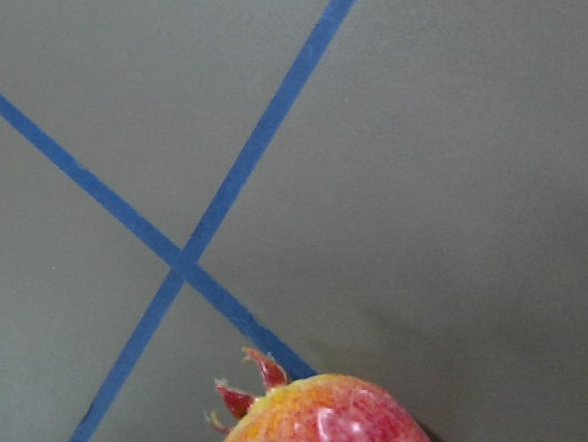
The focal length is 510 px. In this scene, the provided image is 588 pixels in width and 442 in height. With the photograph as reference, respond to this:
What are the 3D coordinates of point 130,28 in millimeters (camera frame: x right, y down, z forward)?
(-83, -97, 259)

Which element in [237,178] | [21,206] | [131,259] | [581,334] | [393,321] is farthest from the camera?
[21,206]

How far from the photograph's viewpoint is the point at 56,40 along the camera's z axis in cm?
28.0

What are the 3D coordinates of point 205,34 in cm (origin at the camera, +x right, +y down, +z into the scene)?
(-4.1, -8.6, 23.9)

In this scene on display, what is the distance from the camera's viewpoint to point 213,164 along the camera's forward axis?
0.763ft

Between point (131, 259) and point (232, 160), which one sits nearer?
point (232, 160)

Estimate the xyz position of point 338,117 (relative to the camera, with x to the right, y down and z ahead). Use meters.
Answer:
(0.018, -0.042, 0.209)

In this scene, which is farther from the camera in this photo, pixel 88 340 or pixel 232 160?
pixel 88 340

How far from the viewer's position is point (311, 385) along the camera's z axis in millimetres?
162

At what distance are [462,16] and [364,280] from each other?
105 mm

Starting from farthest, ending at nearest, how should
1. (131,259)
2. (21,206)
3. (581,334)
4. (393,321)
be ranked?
1. (21,206)
2. (131,259)
3. (393,321)
4. (581,334)

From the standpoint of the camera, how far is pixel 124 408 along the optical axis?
246 mm

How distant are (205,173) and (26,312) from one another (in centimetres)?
13.6

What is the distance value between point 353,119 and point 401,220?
4.5 cm

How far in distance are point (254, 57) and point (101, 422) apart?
0.191 meters

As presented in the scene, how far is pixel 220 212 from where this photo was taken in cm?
23.0

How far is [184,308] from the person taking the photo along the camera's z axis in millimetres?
234

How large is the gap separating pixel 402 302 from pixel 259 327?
0.062m

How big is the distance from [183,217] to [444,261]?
0.119m

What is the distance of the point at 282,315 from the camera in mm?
214

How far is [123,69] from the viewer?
25.9 cm

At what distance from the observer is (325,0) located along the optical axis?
0.704ft

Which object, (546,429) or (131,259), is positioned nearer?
(546,429)
